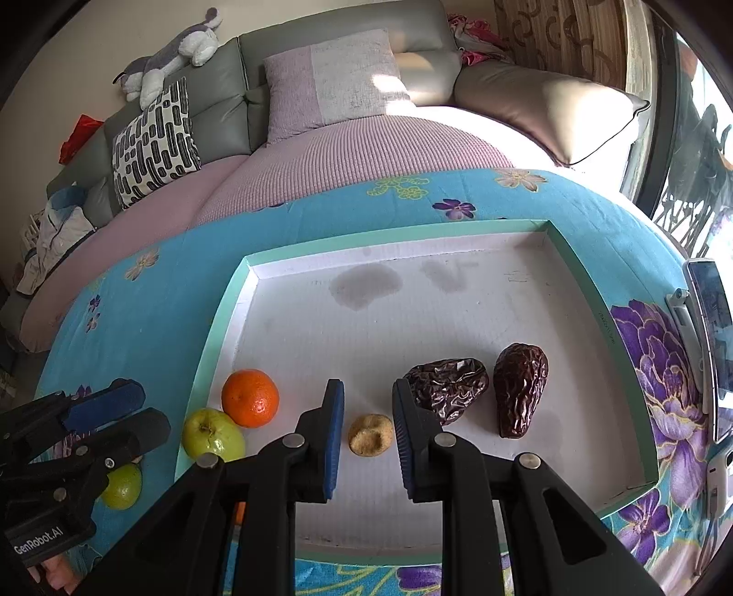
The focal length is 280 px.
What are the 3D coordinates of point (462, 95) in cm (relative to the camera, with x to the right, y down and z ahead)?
(30.4, -68.6, 63.6)

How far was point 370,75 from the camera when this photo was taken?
542 millimetres

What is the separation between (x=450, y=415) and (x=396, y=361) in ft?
0.198

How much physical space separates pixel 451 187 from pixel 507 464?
331mm

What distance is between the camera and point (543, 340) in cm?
17.3

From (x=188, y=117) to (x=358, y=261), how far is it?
38.42 inches

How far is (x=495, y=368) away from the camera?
0.497 feet

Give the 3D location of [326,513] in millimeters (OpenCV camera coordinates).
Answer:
(-23, 116, 134)

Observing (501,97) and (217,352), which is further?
(501,97)

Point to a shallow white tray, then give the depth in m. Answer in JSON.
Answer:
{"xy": [457, 294], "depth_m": 0.213}

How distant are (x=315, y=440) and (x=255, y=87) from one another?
1.124 m

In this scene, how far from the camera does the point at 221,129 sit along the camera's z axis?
2.402 feet

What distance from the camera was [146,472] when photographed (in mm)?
157

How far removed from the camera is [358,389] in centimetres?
18.1

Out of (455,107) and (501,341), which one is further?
(455,107)

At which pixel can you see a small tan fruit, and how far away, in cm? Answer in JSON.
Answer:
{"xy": [370, 435], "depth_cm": 14.0}

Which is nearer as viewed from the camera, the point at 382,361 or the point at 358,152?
the point at 382,361

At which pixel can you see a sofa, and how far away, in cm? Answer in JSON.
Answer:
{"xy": [348, 151], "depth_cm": 44.6}

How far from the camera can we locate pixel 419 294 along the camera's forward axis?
0.719 feet

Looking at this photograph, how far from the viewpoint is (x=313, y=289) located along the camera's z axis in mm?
244
